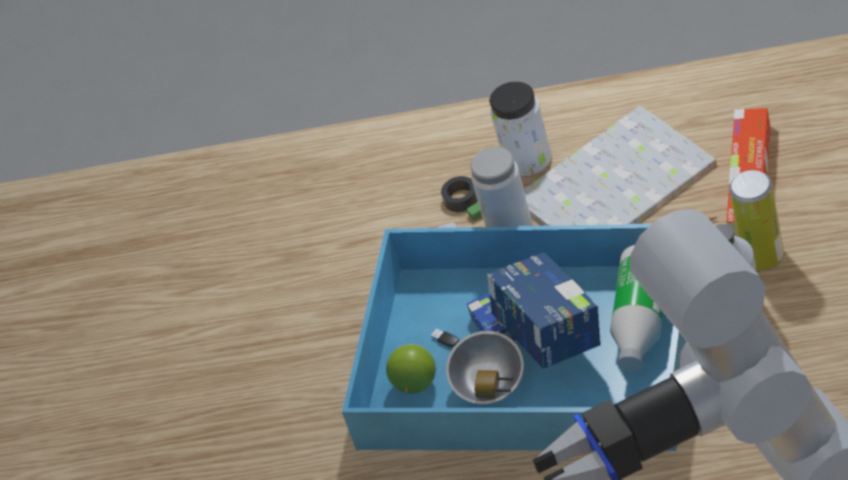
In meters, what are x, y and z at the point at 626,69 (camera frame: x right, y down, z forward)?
(0.361, -0.304, 4.809)

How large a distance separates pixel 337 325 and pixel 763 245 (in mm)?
557

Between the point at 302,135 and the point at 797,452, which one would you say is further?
the point at 302,135

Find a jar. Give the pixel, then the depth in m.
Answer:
[499, 189], 3.395 m

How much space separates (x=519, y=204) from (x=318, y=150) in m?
0.387

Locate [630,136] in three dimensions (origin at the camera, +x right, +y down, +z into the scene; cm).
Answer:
(27.4, -13.7, 357.5)

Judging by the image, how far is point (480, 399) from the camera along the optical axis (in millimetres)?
3320

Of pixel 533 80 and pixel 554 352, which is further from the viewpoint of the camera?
pixel 533 80

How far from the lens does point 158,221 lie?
12.048 feet

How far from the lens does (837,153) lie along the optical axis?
11.449ft

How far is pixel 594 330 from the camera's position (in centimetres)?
328.2

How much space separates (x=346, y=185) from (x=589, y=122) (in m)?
0.338

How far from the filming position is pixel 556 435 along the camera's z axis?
3.234 m

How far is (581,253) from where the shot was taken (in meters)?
3.427

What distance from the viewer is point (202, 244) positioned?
3.624 metres

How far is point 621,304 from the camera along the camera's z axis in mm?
3310

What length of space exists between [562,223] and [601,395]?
29.2cm

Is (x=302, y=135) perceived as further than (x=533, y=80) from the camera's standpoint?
No
